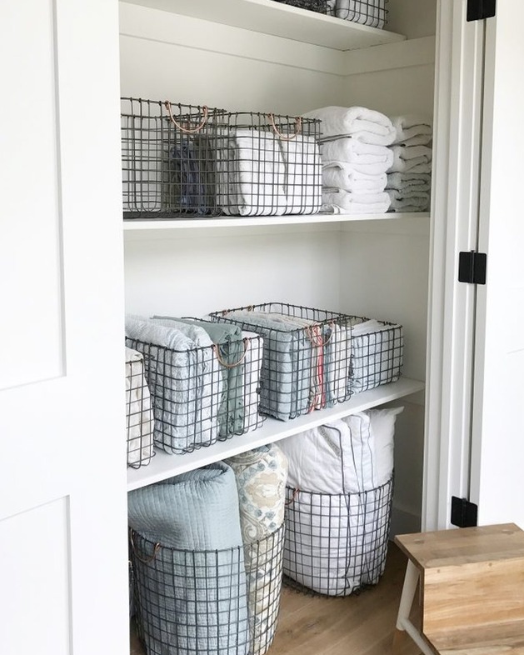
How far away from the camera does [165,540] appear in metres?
1.92

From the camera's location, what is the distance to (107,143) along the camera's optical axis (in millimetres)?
1226

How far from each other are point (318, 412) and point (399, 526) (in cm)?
79

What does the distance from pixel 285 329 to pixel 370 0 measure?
107 cm

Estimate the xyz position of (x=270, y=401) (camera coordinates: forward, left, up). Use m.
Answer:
(2.15, -0.02, -0.21)

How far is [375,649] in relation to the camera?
213 cm

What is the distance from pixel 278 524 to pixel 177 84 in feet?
4.18

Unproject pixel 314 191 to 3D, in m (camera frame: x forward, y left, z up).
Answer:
(2.12, -0.15, 0.39)

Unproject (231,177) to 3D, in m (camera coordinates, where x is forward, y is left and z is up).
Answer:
(1.94, 0.08, 0.39)

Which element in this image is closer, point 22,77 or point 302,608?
point 22,77

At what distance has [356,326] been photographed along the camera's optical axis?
2472 mm

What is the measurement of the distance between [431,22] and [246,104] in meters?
0.69

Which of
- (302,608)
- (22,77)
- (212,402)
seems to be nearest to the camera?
(22,77)

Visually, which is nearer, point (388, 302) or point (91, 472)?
point (91, 472)

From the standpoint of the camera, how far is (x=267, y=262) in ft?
8.26

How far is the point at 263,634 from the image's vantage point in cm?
209

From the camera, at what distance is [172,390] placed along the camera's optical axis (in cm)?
182

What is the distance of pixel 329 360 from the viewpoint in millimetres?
2235

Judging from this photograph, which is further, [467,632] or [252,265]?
[252,265]

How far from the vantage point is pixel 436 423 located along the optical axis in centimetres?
221

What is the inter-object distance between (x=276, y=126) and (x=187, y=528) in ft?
3.51

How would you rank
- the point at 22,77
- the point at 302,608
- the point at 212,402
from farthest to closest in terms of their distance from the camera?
the point at 302,608, the point at 212,402, the point at 22,77

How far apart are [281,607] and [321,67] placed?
1764 millimetres
